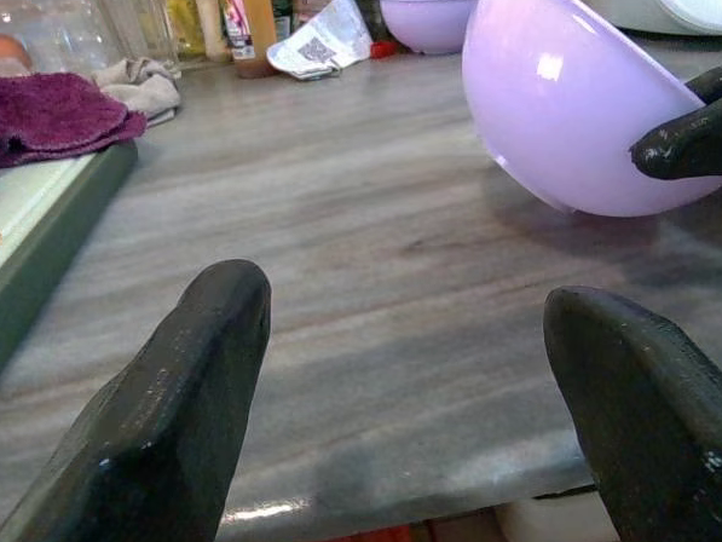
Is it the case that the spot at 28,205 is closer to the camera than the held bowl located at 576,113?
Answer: No.
